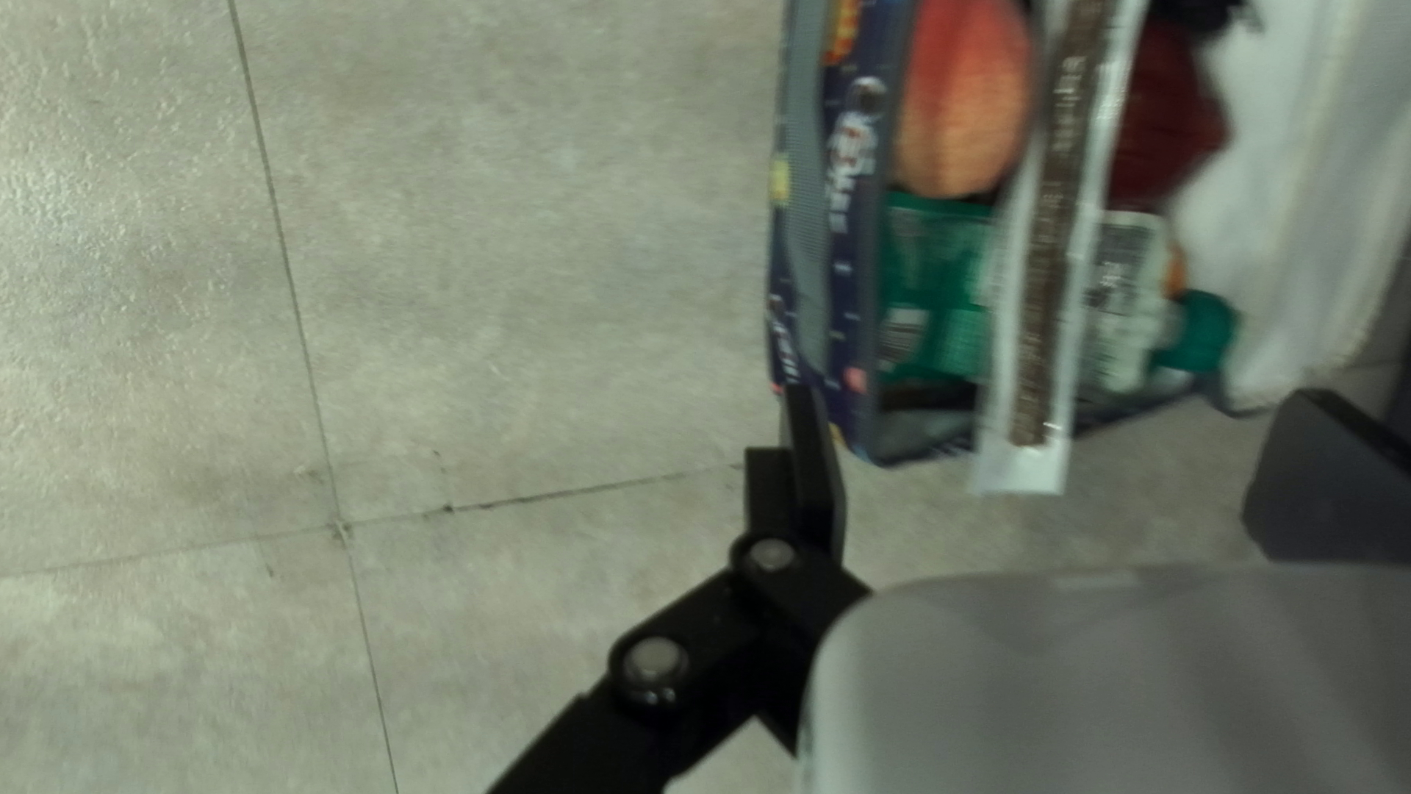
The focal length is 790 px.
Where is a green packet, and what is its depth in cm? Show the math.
Pixel: (933, 331)
Edges: (931, 381), (935, 200)
Span in the image = sqrt((935 - 931)^2 + (381 - 200)^2) = 181 px
Real span ≈ 6.7 cm
Depth = focal length * real span / span in the image = 790 * 6.7 / 181 = 29.2 cm
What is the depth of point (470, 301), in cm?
29.4
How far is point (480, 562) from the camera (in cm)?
33.7
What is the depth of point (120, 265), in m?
0.254
